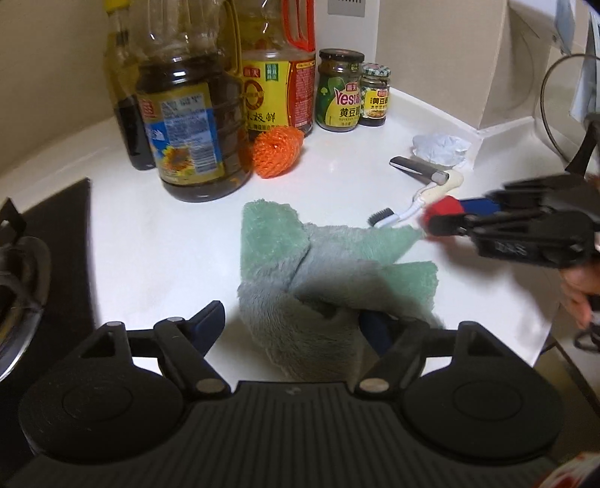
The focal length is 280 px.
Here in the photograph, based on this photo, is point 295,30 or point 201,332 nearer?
point 201,332

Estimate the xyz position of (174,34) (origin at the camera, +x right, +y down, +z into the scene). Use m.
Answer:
(-0.097, -0.163, 0.167)

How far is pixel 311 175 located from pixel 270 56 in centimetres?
15.1

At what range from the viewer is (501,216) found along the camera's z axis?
5.96 inches

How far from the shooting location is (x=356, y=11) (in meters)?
0.331

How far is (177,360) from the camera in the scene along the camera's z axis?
0.228ft

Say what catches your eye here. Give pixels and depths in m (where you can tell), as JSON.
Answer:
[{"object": "green cloth", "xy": [330, 285]}, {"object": "bottle cap", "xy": [437, 214], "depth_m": 0.215}]

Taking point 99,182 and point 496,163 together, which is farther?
point 496,163

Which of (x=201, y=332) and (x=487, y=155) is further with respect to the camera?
(x=487, y=155)

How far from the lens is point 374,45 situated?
39.3 centimetres

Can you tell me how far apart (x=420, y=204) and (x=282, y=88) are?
209 millimetres

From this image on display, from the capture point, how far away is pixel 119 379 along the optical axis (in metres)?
0.055

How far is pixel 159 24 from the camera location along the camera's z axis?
15.4 centimetres

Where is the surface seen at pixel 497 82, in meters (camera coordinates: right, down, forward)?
(0.281, -0.214, 0.267)

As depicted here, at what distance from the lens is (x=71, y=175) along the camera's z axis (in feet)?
1.084

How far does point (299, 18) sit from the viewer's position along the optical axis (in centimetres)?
26.1

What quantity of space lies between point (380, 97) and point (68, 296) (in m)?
0.474

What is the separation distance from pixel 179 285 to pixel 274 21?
0.984 feet
